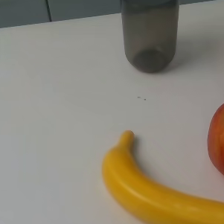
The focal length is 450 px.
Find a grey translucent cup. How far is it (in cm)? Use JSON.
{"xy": [150, 31], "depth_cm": 52.2}
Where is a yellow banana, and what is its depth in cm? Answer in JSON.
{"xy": [185, 204], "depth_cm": 40.5}
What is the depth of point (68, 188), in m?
0.47
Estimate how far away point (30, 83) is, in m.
0.58
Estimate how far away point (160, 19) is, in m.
0.51
